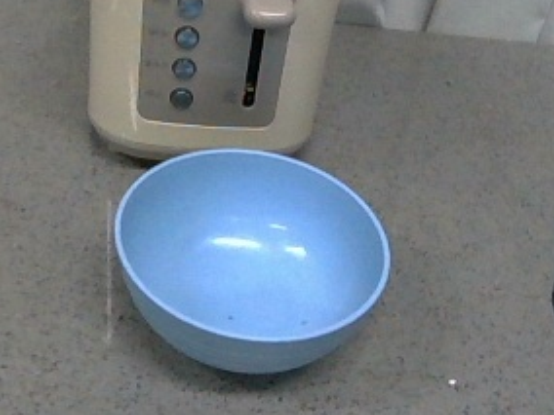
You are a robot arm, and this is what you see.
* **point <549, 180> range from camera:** 567 mm
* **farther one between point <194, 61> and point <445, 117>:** point <445, 117>
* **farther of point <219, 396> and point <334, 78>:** point <334, 78>
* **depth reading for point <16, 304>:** 396 mm
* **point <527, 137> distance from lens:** 609 mm
